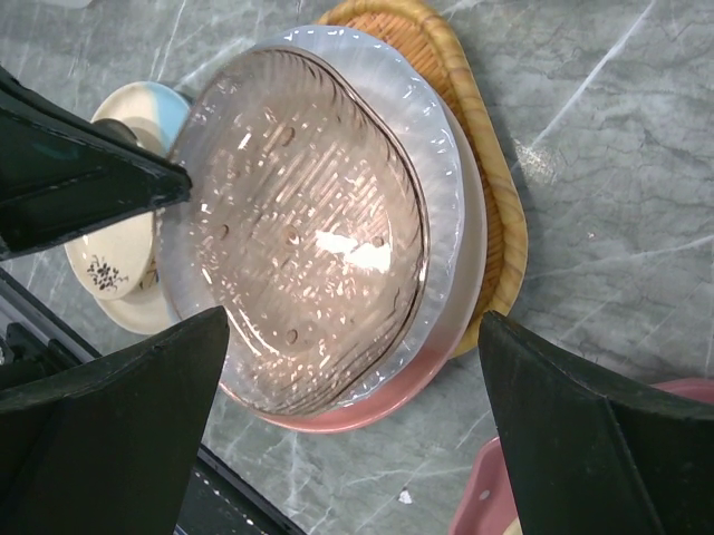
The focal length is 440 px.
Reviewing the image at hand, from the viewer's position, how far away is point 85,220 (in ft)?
0.671

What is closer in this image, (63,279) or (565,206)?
(565,206)

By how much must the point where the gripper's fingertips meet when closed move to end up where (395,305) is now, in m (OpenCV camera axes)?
(0.017, -0.002, 0.025)

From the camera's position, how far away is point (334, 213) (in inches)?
7.53

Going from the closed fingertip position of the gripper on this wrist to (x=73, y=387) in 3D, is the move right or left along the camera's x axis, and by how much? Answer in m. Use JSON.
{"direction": "left", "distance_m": 0.049}

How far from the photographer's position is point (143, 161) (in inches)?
8.09

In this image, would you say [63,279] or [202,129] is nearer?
[202,129]

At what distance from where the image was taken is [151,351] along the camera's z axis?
0.102 metres

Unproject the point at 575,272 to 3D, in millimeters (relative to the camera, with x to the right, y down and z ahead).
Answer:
(99, 3, 206)

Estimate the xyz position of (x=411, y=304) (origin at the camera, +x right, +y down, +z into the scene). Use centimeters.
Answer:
(1.8, 1.5, 17.1)

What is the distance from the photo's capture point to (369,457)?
272mm

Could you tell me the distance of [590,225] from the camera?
201mm

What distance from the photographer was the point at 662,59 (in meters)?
0.184

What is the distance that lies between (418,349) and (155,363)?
100mm

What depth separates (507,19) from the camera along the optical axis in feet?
0.707

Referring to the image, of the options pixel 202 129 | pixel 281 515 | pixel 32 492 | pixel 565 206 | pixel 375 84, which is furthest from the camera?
pixel 281 515

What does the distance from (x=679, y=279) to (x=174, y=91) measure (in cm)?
34.8

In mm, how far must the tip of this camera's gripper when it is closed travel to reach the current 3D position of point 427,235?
45

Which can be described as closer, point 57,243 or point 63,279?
point 57,243

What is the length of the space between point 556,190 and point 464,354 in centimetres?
9.6

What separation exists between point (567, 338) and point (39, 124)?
0.823 feet

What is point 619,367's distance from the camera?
19.8 centimetres

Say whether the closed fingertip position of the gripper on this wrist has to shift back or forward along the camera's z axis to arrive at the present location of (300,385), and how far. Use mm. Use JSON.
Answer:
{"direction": "forward", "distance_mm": 46}

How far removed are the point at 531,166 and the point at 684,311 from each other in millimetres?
92

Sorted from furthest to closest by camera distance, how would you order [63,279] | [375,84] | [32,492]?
[63,279] → [375,84] → [32,492]

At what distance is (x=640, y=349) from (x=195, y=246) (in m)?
0.225

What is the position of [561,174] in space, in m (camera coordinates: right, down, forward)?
(0.093, -0.043, 0.206)
